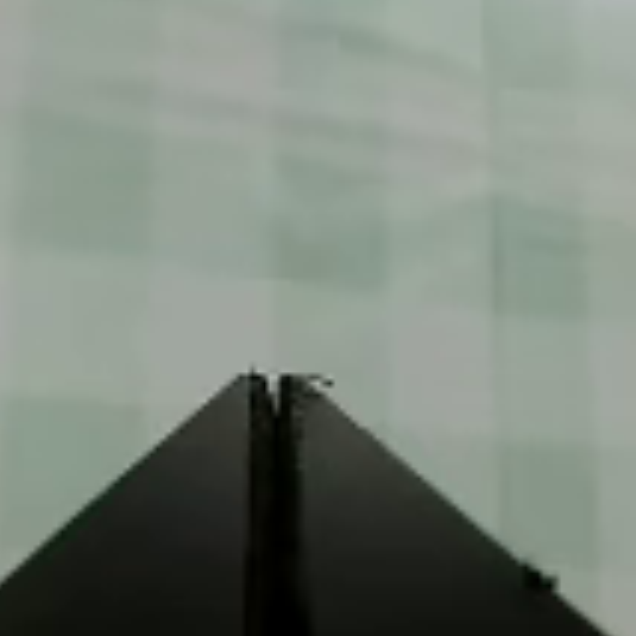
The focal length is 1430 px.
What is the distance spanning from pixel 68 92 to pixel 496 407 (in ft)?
0.524

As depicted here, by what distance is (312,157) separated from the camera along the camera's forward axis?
0.424 meters

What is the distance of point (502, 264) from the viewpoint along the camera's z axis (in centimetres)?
45.1

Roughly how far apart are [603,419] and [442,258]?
75 millimetres

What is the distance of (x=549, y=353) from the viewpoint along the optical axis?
17.85 inches

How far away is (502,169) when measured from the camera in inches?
18.07

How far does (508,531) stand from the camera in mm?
432

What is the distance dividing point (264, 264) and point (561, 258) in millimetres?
109

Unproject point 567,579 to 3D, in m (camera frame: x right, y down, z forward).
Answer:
(0.075, 0.079, 0.439)

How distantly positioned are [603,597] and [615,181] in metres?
0.138

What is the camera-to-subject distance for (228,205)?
0.406 meters

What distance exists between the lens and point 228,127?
41.1 centimetres

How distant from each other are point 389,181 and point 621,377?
0.102 m

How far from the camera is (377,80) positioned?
442 millimetres

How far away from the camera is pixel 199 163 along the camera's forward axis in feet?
1.326

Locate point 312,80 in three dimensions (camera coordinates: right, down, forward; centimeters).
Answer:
(-0.2, -7.2, 42.9)

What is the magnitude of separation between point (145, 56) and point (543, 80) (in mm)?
145

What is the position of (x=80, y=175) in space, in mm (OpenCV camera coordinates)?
(-64, -39, 385)
